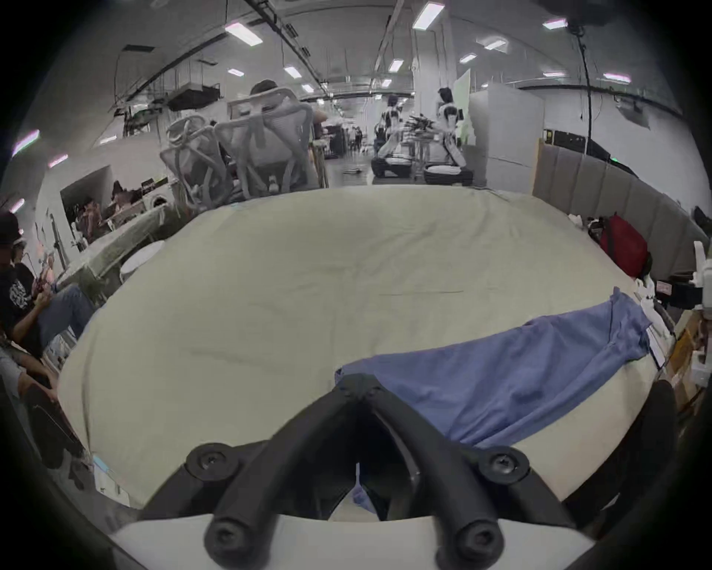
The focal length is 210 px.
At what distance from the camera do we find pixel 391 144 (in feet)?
10.268

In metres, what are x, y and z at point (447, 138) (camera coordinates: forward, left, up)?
(2.291, -1.246, 2.029)

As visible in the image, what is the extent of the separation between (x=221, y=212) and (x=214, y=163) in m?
0.506

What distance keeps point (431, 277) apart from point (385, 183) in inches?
127.54

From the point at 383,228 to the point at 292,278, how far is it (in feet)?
0.902

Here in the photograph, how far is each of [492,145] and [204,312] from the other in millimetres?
3539

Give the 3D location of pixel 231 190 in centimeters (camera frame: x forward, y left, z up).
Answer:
(118.2, 85.2, 64.7)

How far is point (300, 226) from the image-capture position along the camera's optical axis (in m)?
0.584

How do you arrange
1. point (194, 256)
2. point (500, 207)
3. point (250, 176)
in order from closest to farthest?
1. point (194, 256)
2. point (500, 207)
3. point (250, 176)

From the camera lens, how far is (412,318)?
28.7 cm

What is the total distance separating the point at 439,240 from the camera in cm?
46.6

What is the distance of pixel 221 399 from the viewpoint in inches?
7.67

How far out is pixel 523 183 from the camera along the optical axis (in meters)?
2.357

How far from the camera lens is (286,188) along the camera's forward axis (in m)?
1.080

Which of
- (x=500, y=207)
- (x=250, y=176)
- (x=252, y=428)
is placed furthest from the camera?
(x=250, y=176)

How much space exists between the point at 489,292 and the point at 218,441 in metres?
0.437

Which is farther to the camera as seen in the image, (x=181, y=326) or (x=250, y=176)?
(x=250, y=176)

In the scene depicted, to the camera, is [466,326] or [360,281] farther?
[360,281]

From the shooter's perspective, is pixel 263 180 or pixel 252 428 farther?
pixel 263 180

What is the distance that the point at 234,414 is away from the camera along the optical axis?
0.182m

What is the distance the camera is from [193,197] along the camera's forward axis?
114.4cm

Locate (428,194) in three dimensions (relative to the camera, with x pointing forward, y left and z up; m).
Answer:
(0.790, -0.298, 0.377)

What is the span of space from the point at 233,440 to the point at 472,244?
0.562 metres
